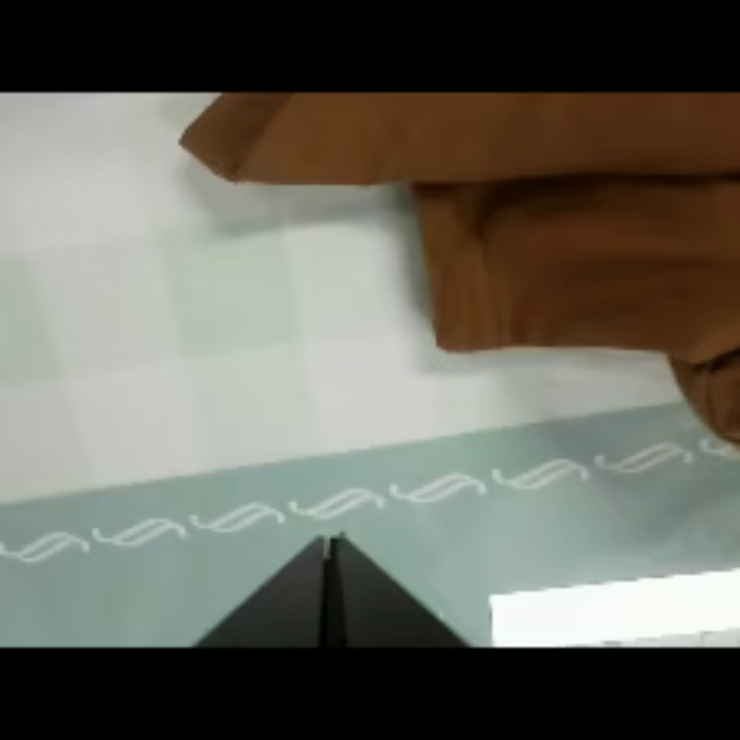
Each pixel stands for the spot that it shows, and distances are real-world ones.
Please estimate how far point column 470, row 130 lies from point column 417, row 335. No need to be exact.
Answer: about 7 centimetres
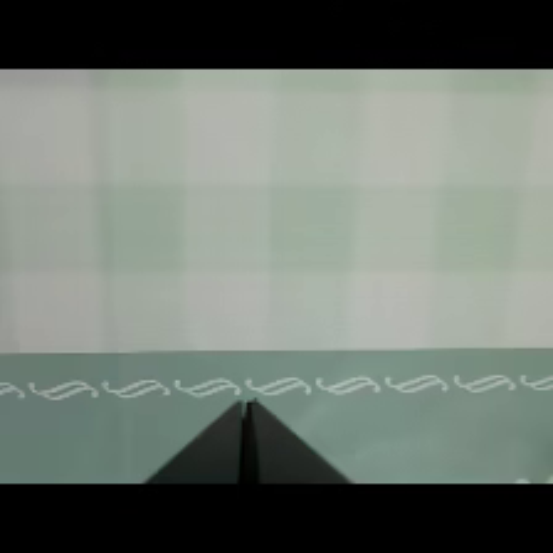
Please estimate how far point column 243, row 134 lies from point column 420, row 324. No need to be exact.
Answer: about 13 centimetres
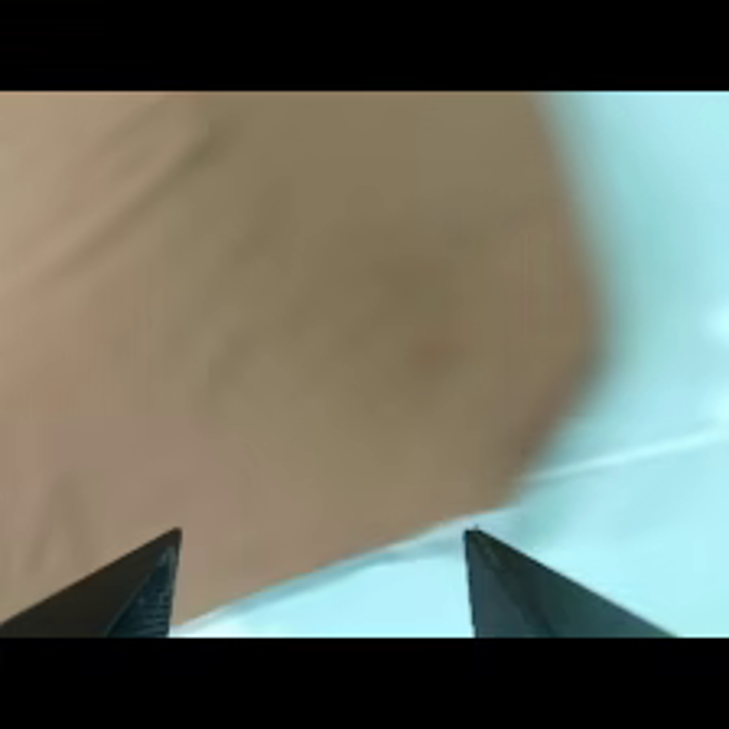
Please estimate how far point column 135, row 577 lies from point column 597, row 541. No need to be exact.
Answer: about 14 centimetres
